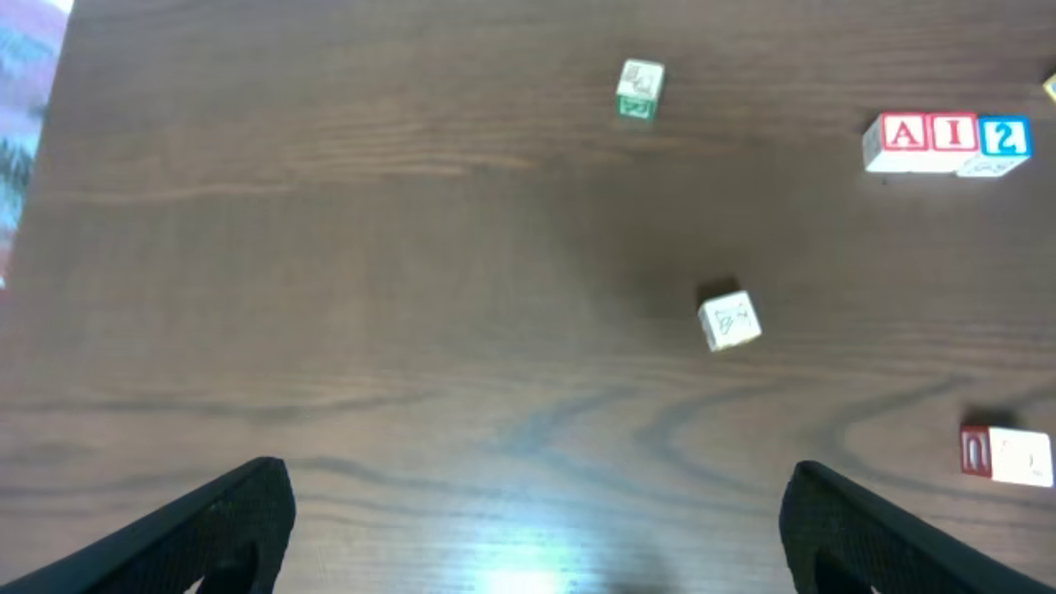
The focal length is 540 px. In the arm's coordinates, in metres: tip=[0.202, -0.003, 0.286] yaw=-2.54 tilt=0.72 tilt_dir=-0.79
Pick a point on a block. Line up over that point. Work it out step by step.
Block: pixel (1007, 141)
Where the gripper would land: (593, 449)
Gap right in the picture ~ 0.281 m
Gap up in the picture ~ 0.200 m
Picture right, in the arm's axes = (cos(yaw), sin(yaw)) = (cos(-2.54), sin(-2.54)) = (-0.824, -0.566)
Picture up, in the arm's axes = (-sin(yaw), cos(yaw)) = (0.566, -0.824)
Move = gap right * picture right + gap up * picture up = 0.281 * (-0.824, -0.566) + 0.200 * (0.566, -0.824) = (-0.118, -0.324) m
Goal = tip + move = (0.202, -0.003) + (-0.118, -0.324) = (0.084, -0.327) m
Distance to move = sqrt((-0.118)**2 + (-0.324)**2) = 0.345 m
Lined up to begin with (within 0.02 m)? 0.345 >= 0.02, so no
